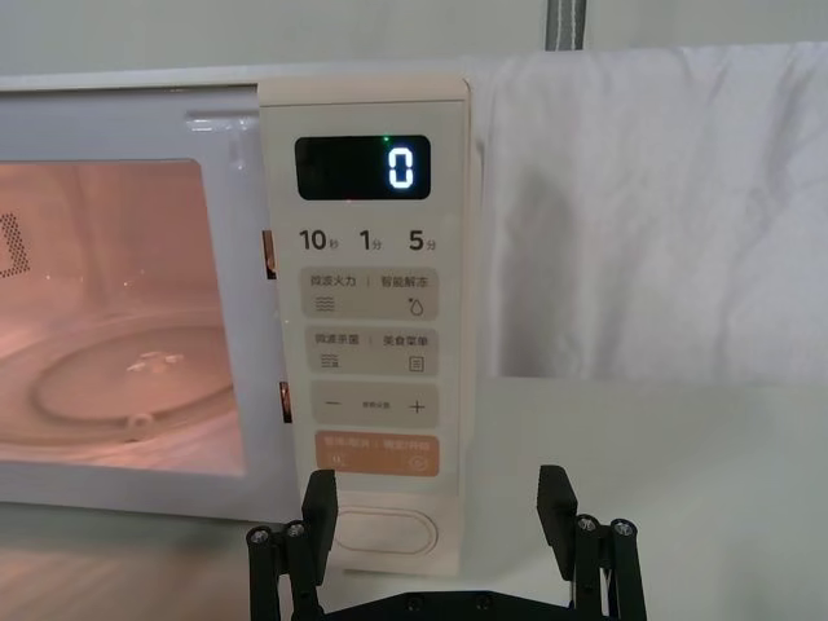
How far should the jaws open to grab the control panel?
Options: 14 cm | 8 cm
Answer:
8 cm
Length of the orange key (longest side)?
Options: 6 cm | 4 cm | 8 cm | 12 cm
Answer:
6 cm
